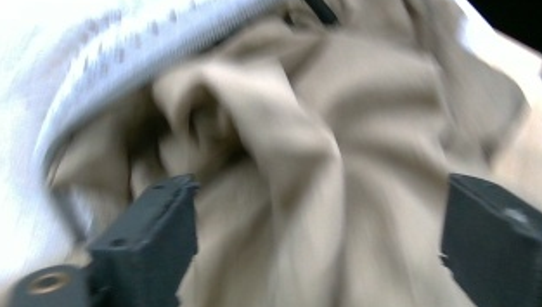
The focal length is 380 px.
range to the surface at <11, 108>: 22 centimeters.
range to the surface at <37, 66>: 24 centimeters.
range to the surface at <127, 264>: 7 centimeters.
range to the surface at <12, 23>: 26 centimeters.
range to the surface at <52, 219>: 19 centimeters.
